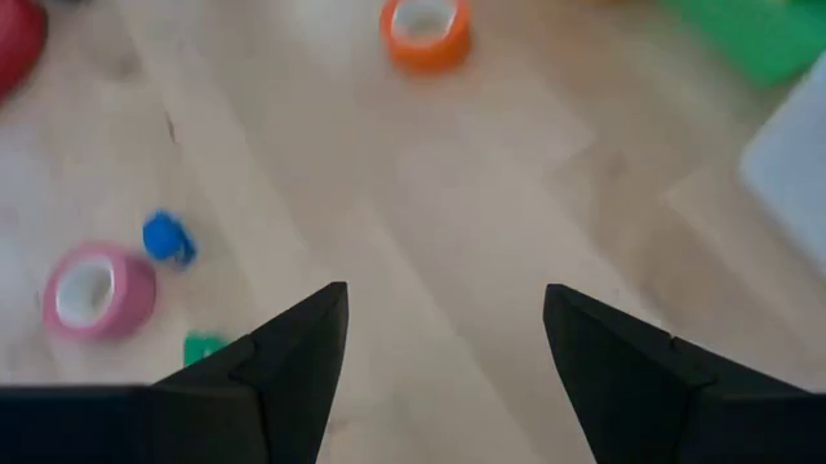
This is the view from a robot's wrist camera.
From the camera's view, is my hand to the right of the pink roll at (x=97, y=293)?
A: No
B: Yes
B
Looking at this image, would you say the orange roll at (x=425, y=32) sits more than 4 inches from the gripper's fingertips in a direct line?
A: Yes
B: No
A
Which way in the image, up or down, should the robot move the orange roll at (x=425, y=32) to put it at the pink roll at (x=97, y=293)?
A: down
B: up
A
